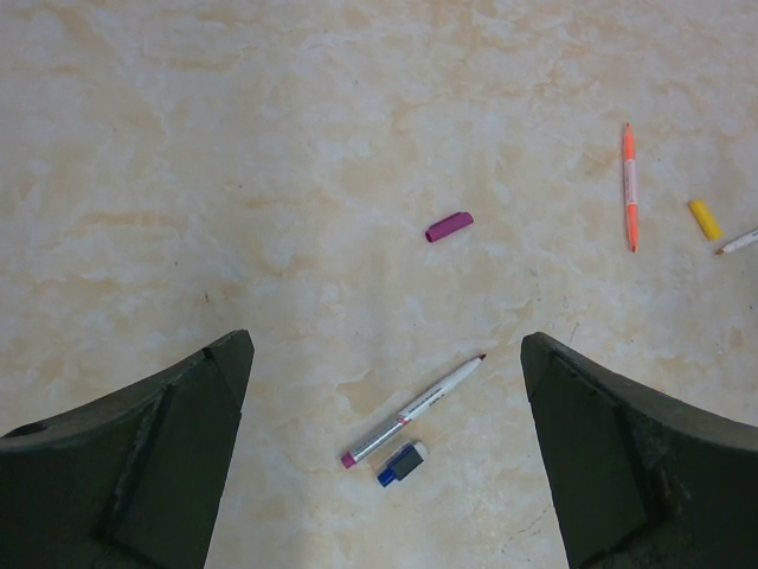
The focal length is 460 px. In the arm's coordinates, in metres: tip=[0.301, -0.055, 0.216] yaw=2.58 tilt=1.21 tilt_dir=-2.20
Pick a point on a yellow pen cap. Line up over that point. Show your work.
Yellow pen cap: pixel (708, 225)
Spot straight below the gripper: (339, 399)
Gap right in the image ≈ 0.348 m
Gap up in the image ≈ 0.169 m
Image right, in the arm's axes = (cos(yaw), sin(yaw)) = (cos(2.58), sin(2.58)) = (-0.846, 0.533)
Image up, in the arm's axes = (-sin(yaw), cos(yaw)) = (-0.533, -0.846)
Move = gap right × image right + gap up × image up = 0.348 × (-0.846, 0.533) + 0.169 × (-0.533, -0.846) = (-0.384, 0.043) m
Target = tip + move = (0.301, -0.055) + (-0.384, 0.043) = (-0.083, -0.012) m
Length of the move = √((-0.384)² + 0.043²) = 0.386 m
Lined up before moving (within 0.02 m)? 0.386 ≥ 0.02, so no
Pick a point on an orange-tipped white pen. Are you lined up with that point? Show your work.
Orange-tipped white pen: pixel (630, 171)
Spot straight below the gripper: (339, 399)
Gap right in the image ≈ 0.269 m
Gap up in the image ≈ 0.218 m
Image right, in the arm's axes = (cos(yaw), sin(yaw)) = (cos(2.58), sin(2.58)) = (-0.846, 0.533)
Image up, in the arm's axes = (-sin(yaw), cos(yaw)) = (-0.533, -0.846)
Move = gap right × image right + gap up × image up = 0.269 × (-0.846, 0.533) + 0.218 × (-0.533, -0.846) = (-0.344, -0.041) m
Target = tip + move = (0.301, -0.055) + (-0.344, -0.041) = (-0.043, -0.096) m
Length of the move = √((-0.344)² + (-0.041)²) = 0.346 m
Lined up (within 0.02 m)? 0.346 ≥ 0.02, so no
